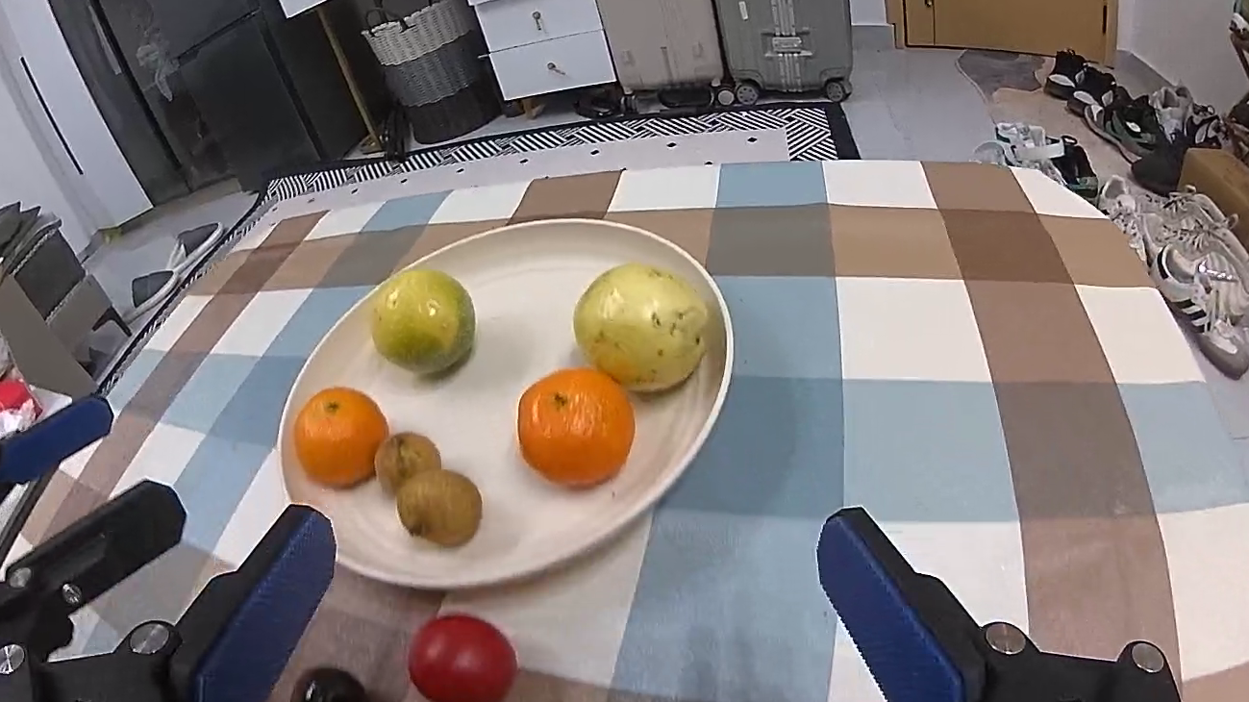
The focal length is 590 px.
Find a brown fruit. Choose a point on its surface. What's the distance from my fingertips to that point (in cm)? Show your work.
Where the fingertips would meet: pixel (582, 514), depth ≈ 12.9 cm
Brown fruit: pixel (439, 507), depth ≈ 18.9 cm
Forward = object depth − fingertip depth = 18.9 − 12.9 = 6.0 cm
Right of the fingertips ≈ -4.7 cm
Down from the fingertips ≈ 1.6 cm
Total distance = √(forward² + right² + down²) = √(6.0² + (-4.7)² + 1.6²) = 7.8 cm
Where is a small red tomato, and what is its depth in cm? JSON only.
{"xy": [461, 659], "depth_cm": 14.8}
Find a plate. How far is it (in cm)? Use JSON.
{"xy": [525, 277], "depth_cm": 30.4}
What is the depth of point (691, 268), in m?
0.244
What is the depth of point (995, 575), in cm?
14.3
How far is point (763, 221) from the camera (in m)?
0.302
